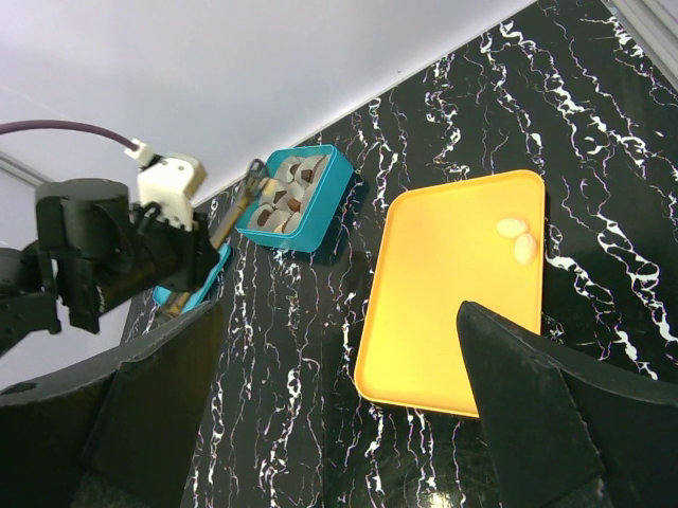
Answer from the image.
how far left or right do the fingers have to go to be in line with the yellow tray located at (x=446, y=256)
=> Estimate: 13.8 cm right.
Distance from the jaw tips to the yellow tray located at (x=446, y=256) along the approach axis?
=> 27.1 cm or so.
